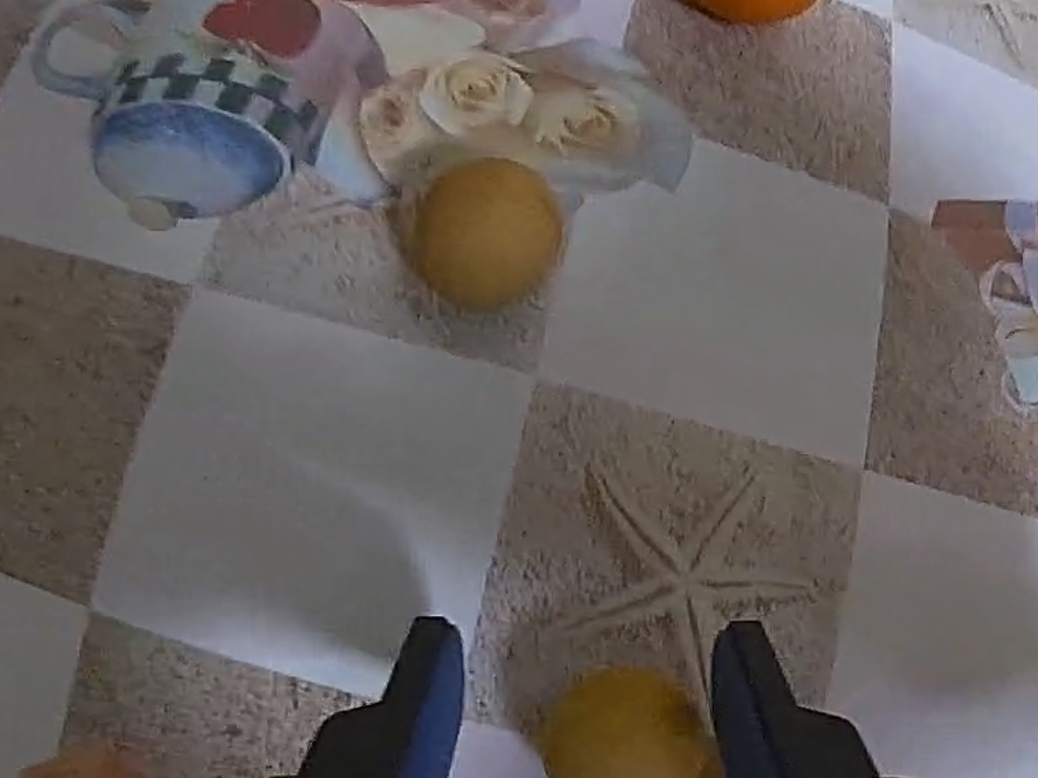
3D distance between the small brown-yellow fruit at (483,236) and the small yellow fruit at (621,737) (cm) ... 8
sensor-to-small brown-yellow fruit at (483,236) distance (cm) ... 13
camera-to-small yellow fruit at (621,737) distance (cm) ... 12
